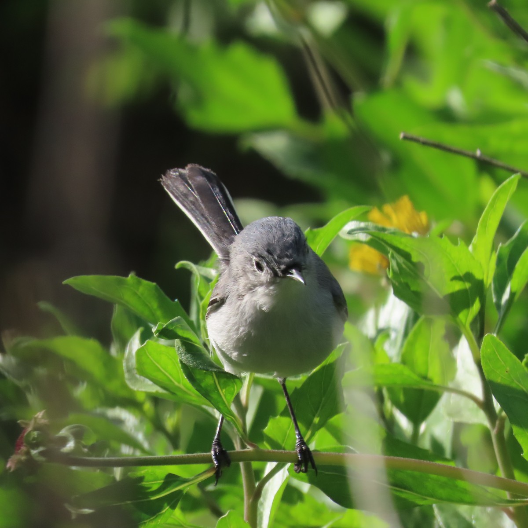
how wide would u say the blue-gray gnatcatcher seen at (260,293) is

roughly 3.9 centimeters

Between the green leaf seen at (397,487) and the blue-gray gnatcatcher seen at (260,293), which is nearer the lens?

the green leaf

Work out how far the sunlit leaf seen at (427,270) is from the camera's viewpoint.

roughly 29.7 centimeters

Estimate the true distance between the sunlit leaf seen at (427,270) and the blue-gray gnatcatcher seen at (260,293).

roughly 6.3 centimeters

